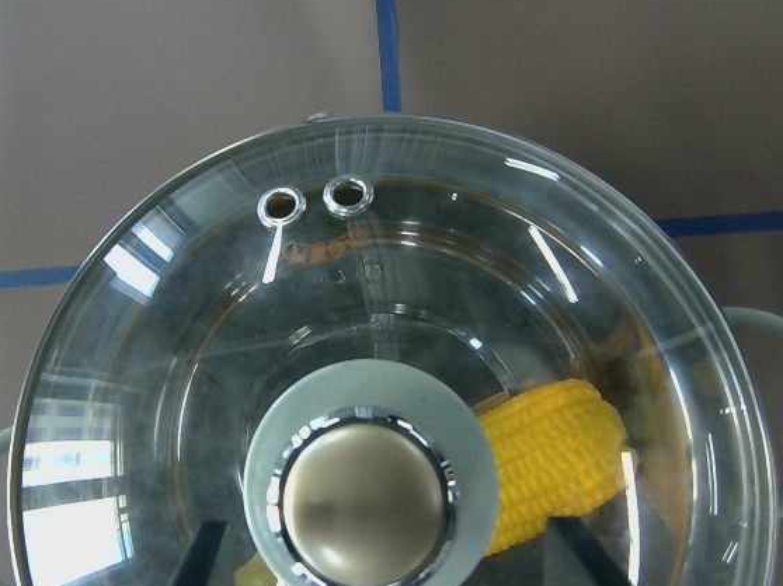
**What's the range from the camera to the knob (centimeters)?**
15.0 centimeters

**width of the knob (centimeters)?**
3.8 centimeters

